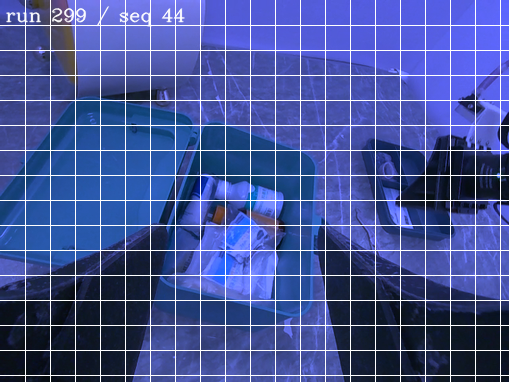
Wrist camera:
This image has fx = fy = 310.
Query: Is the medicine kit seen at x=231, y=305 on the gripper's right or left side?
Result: left
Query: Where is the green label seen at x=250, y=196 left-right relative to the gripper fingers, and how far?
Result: 0.8 cm left
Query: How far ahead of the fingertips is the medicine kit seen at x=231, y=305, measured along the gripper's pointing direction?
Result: 2.6 cm
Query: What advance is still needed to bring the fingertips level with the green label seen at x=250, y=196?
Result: 20.2 cm
